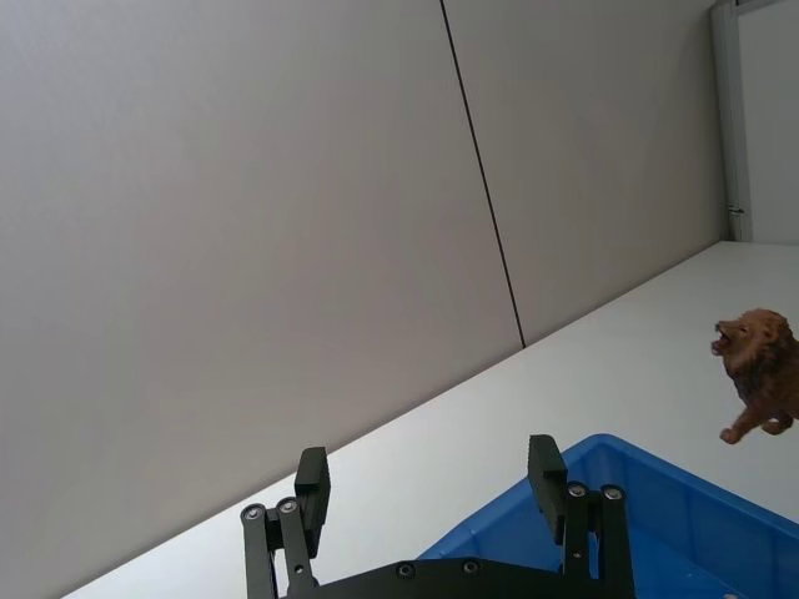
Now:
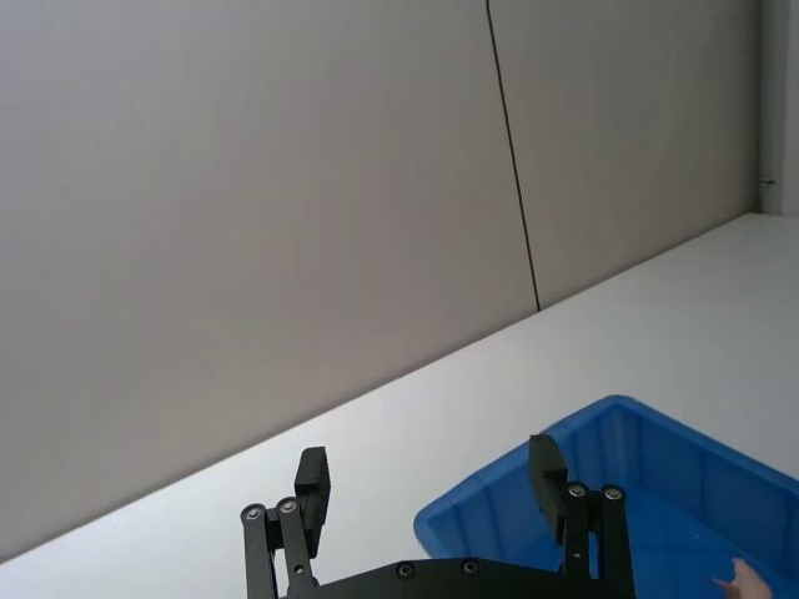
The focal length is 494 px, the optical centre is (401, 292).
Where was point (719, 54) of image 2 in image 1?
[681, 94]
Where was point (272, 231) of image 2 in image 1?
[257, 282]
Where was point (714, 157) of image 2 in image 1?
[684, 190]
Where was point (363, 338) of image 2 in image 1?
[352, 384]
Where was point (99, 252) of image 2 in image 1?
[84, 312]
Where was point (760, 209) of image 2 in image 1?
[733, 237]
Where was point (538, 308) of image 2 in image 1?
[523, 345]
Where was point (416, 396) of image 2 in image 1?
[406, 440]
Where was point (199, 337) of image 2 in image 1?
[186, 391]
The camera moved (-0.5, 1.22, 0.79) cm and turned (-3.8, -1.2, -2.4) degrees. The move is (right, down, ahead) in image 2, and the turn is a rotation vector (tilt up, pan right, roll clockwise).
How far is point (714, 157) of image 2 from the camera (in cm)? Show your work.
Same point in image 1: (684, 190)
Lens distortion: small
With the camera's turn undone = (684, 190) rotated by (3.8, 1.2, 2.4) degrees = (707, 166)
Shift in y = 166 - 157 = 9 px, too small to triangulate
Estimated depth ≈ 70.5 cm
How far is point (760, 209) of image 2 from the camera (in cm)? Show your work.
Same point in image 1: (733, 237)
Lens distortion: small
With the camera's turn undone = (733, 237) rotated by (3.8, 1.2, 2.4) degrees = (754, 217)
Shift in y = 217 - 209 = 8 px, too small to triangulate
Estimated depth ≈ 75.7 cm
